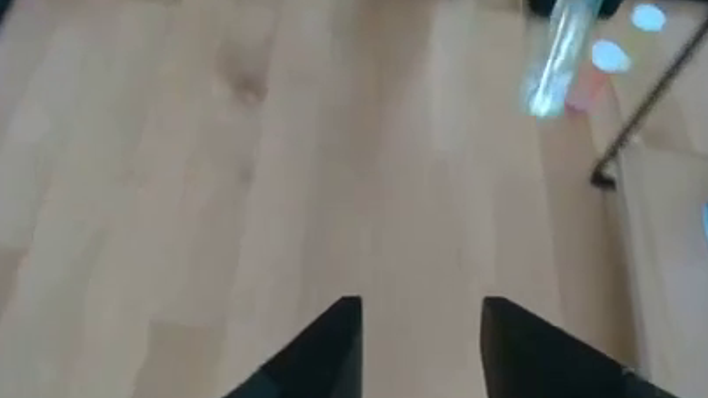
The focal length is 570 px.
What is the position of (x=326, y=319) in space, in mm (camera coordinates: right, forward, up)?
(-5, 94, -20)

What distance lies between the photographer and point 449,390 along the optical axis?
13.92 inches

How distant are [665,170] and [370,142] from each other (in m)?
0.226

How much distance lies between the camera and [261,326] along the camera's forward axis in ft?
1.206

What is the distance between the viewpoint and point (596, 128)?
1.632 feet

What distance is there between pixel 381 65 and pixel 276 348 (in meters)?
0.279

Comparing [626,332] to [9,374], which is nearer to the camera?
[9,374]

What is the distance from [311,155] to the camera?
45.3 cm

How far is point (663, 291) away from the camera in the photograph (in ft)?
1.181

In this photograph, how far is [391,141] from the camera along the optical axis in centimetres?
46.9

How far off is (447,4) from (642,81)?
20.3 centimetres

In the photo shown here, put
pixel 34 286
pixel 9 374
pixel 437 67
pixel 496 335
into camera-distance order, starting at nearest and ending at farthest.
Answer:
1. pixel 496 335
2. pixel 9 374
3. pixel 34 286
4. pixel 437 67

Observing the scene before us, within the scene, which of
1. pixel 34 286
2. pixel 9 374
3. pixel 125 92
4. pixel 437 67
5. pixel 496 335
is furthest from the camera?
pixel 437 67

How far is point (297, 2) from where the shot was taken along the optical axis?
0.561 meters

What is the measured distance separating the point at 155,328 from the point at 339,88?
0.254m

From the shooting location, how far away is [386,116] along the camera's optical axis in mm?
485

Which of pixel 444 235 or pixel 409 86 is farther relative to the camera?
pixel 409 86

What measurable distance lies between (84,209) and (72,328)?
9.1 centimetres

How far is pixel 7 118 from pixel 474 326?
1.283 feet

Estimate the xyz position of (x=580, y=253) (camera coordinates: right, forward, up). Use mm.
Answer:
(173, 423, -41)

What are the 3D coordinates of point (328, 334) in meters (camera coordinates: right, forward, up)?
(-0.004, 0.087, -0.021)

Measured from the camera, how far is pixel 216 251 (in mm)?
396

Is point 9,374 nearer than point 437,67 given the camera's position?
Yes
